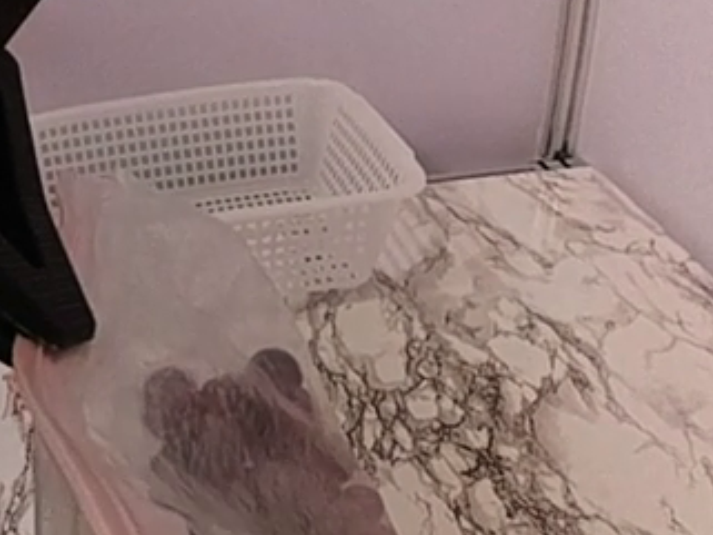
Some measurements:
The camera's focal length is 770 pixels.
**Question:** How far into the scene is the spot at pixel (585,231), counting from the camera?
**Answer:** 72.8cm.

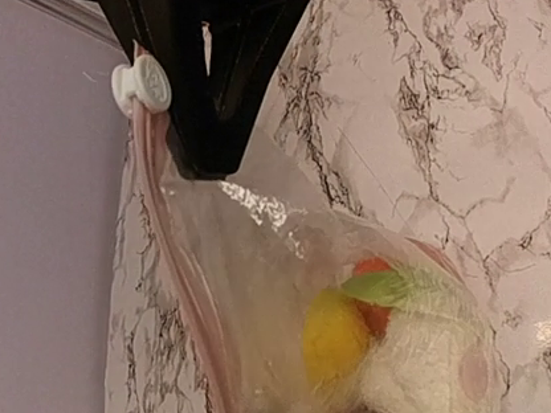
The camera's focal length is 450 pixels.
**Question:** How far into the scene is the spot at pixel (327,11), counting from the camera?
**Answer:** 51.9cm.

